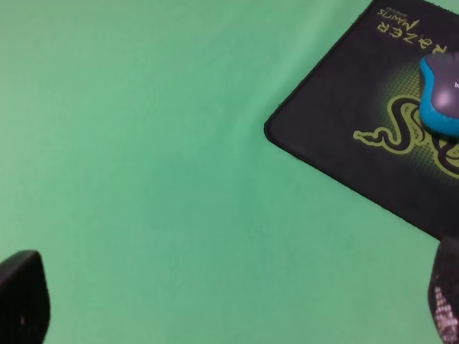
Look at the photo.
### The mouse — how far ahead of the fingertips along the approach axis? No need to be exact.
316 millimetres

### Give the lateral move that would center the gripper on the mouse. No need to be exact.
196 millimetres to the right

